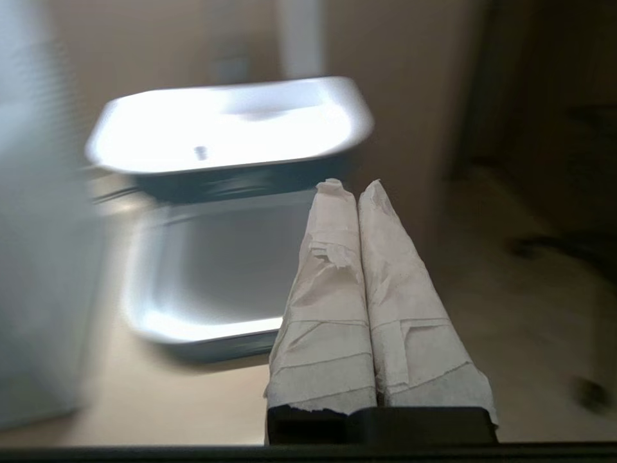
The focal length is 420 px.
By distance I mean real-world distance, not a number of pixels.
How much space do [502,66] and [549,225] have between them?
2.784 ft

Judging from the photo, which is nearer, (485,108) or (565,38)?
(565,38)

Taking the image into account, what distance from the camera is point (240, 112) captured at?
594 mm

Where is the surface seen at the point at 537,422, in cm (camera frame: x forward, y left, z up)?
(137.5, -77.2, -64.2)

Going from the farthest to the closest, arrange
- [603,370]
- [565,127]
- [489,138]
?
1. [489,138]
2. [565,127]
3. [603,370]

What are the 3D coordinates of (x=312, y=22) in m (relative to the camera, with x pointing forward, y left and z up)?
(0.656, -0.005, 0.328)

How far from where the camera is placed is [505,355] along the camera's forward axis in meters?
1.55

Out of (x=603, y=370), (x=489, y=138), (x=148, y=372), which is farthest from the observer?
(x=489, y=138)

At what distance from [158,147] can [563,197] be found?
6.782 ft

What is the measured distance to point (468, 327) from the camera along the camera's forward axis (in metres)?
1.64

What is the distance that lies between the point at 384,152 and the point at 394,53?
249 mm

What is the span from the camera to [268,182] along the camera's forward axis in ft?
1.74

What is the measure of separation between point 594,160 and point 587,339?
0.69 metres

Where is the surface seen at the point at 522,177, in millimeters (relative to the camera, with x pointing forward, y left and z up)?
(2268, -1177, 299)

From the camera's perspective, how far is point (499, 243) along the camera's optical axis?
198.0cm

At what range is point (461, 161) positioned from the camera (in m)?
2.35

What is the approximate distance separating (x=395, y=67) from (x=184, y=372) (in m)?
0.76

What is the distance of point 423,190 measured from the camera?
1196mm

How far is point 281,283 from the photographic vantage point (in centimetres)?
68.4

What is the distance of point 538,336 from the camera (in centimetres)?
160.7

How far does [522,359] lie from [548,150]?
110.0cm

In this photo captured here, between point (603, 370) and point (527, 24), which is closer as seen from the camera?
point (603, 370)
